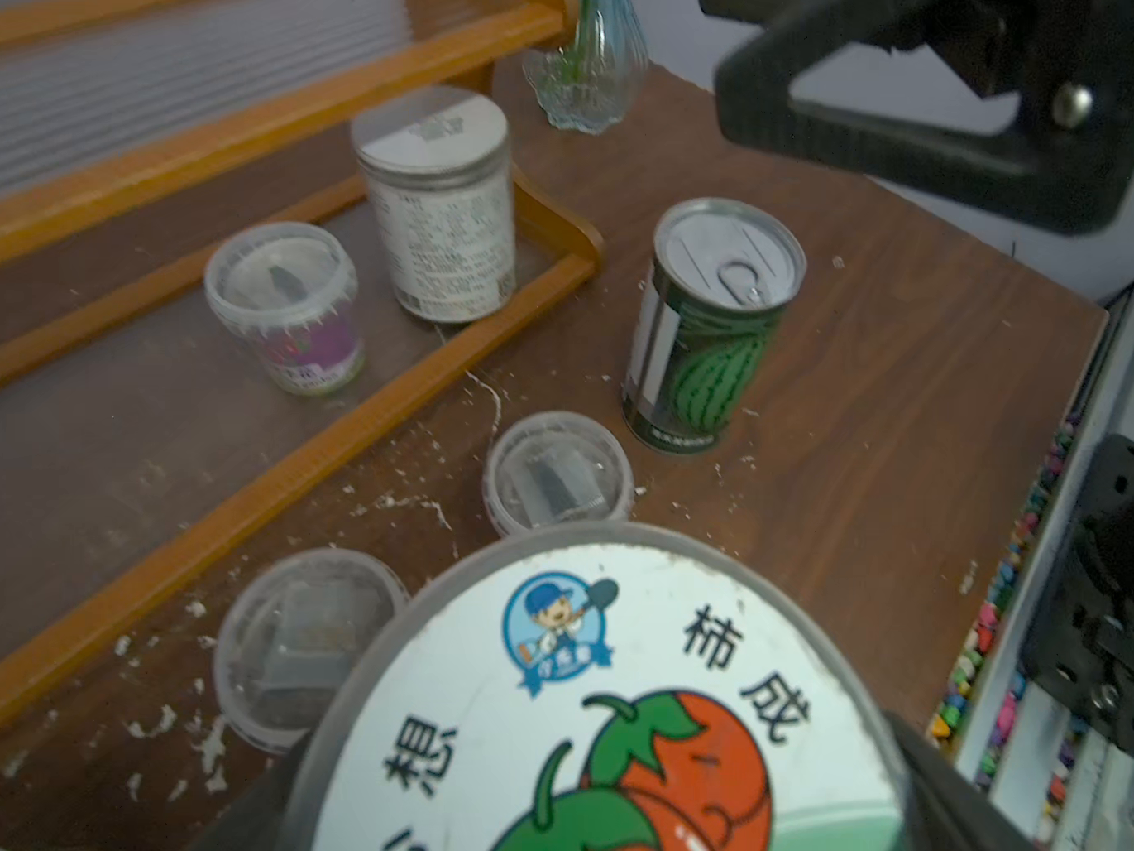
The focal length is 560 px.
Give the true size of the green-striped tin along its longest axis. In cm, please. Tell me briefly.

Somewhere around 13.2 cm.

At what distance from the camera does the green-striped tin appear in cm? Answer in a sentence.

That's 26.4 cm.

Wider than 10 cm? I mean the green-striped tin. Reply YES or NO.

NO

